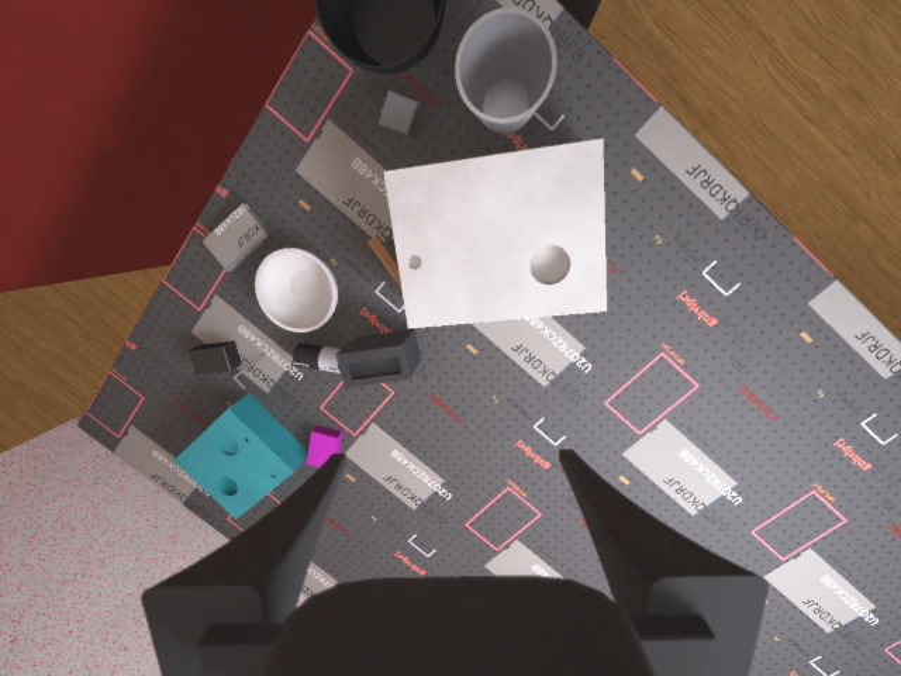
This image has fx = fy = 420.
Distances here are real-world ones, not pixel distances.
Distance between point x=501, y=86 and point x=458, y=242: 0.153 m
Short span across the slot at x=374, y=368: 0.018 m
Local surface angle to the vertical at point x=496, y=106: 90 deg
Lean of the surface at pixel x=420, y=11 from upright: 90 deg
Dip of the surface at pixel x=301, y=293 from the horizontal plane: 1 deg
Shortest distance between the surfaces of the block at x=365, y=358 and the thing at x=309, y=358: 0.013 m
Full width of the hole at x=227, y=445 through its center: 0.026 m
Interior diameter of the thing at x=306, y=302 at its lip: 0.079 m
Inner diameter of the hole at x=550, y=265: 0.032 m
